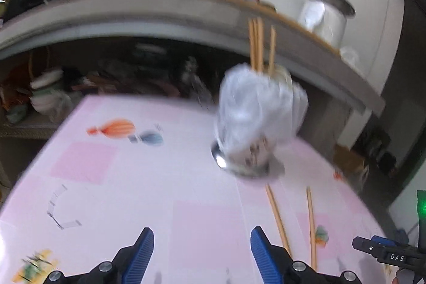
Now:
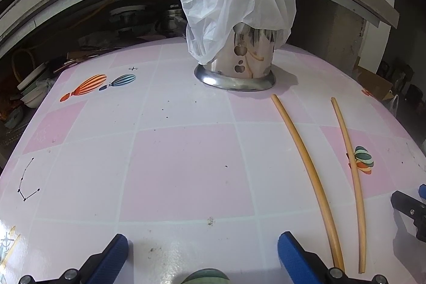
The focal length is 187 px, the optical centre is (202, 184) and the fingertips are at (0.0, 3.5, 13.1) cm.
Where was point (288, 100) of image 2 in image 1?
[276, 189]
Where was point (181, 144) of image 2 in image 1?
[206, 218]
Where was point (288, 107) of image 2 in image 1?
[275, 195]
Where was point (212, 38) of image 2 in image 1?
[238, 139]
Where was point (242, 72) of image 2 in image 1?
[249, 163]
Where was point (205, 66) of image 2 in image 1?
[223, 152]
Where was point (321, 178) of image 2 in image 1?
[291, 250]
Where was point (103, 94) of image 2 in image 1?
[135, 147]
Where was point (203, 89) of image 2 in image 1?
[218, 171]
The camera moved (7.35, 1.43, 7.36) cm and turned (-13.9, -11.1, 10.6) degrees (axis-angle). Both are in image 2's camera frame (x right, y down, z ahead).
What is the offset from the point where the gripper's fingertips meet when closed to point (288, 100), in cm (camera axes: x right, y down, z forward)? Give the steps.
In image 1: (276, 189)
Lens distortion: too large to triangulate
Estimated depth ≈ 20.2 cm
Right of the camera ≈ 10.8 cm
Down from the camera ≈ -10.7 cm
Offset = (right, down, depth) − fingertips = (10.8, -10.7, 20.2) − (0.0, 3.5, 13.1) = (10.8, -14.2, 7.1) cm
Would closing now pinch that exact spot? no
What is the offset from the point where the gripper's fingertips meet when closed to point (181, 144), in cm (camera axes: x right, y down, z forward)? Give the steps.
In image 1: (206, 218)
Lens distortion: small
Without the rotation = (206, 218) rotated by (13.9, 11.1, -10.6) degrees = (245, 168)
Parallax in x = 245 − 181 = 64 px
Pixels from centre = 245 − 202 = 43 px
Depth = (focal length × move right − pixels from centre × move ahead) ÷ parallax = (187 × 7.35 − 43 × 7.36) ÷ 64 = (1374.45 − 316.48) ÷ 64 = 1057.97 ÷ 64 = 16.5 cm
Right of the camera ≈ -2.0 cm
Down from the camera ≈ -3.6 cm
Offset = (right, down, depth) − fingertips = (-2.0, -3.6, 16.5) − (0.0, 3.5, 13.1) = (-2.0, -7.1, 3.4) cm
Would closing now pinch that exact spot? no
